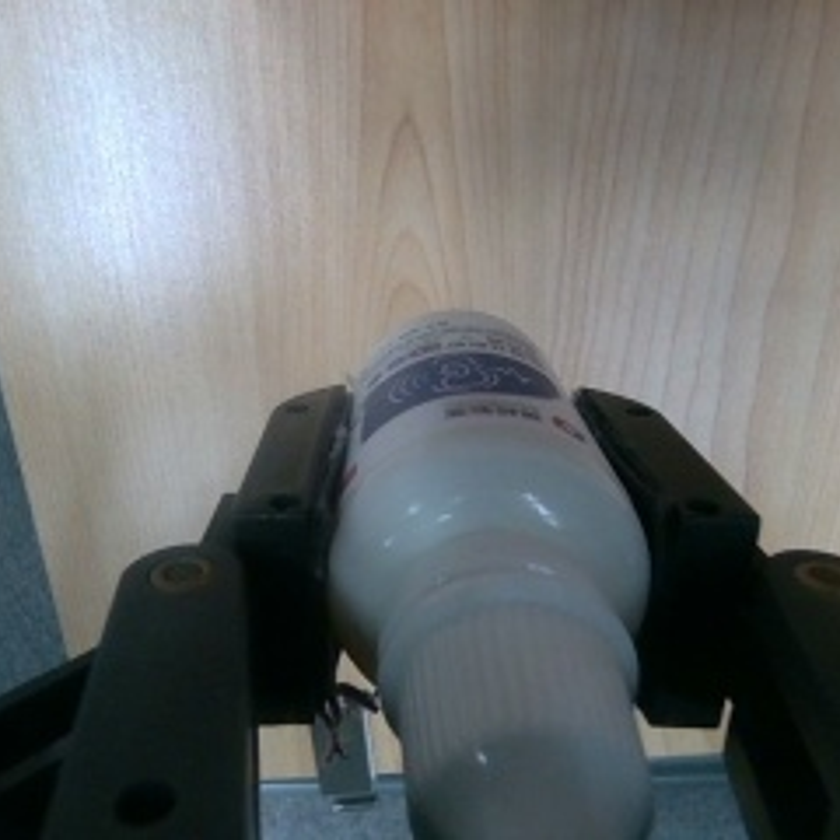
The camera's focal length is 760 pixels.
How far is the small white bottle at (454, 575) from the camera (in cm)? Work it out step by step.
Real size ≈ 3.1 cm
Endpoints: (330, 577), (645, 572)
Size in pixels = √((645 − 330)² + (577 − 572)²) = 315 px
Distance from the camera = focal length × real size / size in pixels = 760 × 3.1 / 315 = 7.5 cm
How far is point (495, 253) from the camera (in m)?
0.223
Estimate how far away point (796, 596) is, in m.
0.068
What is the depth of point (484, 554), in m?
0.068
